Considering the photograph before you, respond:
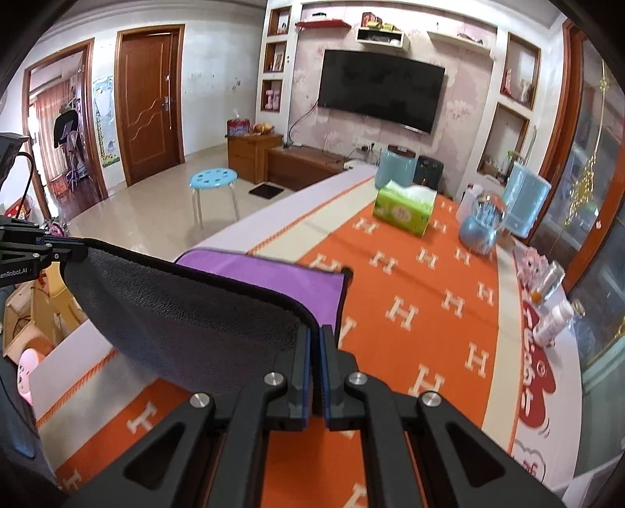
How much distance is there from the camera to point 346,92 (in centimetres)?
170.7

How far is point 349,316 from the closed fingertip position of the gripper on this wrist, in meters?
0.210

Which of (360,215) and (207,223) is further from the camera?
(207,223)

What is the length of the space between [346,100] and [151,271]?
2.251 meters

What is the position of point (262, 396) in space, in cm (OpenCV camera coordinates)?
(-1.7, 4.2, 6.8)

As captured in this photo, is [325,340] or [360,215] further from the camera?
[360,215]

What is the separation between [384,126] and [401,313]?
201.8 centimetres

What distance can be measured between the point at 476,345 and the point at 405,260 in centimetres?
21.3

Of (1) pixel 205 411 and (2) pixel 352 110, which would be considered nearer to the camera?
(1) pixel 205 411

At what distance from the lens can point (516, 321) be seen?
34.7 centimetres

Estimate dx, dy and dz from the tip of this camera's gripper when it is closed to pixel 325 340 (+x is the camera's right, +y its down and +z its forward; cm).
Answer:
(0.5, -0.2, -2.0)

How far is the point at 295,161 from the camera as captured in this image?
2.063 meters

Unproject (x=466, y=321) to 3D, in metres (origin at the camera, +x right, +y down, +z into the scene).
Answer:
(0.261, 0.090, 0.341)

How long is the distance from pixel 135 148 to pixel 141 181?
48.7 cm

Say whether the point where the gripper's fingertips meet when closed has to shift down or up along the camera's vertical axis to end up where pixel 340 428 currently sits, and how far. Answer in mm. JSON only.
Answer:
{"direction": "down", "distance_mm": 19}

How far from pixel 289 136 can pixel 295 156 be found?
505 millimetres

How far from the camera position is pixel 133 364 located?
21.9 cm

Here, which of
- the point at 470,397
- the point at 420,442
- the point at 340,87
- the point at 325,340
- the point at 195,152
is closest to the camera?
the point at 420,442

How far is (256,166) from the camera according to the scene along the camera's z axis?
219.0 cm

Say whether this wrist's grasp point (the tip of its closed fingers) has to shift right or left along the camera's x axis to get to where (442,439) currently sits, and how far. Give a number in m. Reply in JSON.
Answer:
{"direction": "right", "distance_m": 0.036}

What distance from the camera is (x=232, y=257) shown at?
38.4 centimetres

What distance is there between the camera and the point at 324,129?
82.87 inches

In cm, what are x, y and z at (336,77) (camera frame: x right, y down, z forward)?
(20.8, -174.2, 166.2)

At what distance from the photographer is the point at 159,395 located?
0.203 metres

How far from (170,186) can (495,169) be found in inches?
124.85

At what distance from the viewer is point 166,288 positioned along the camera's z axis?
0.524ft

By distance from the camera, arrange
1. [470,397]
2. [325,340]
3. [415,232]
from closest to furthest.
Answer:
[325,340] < [470,397] < [415,232]
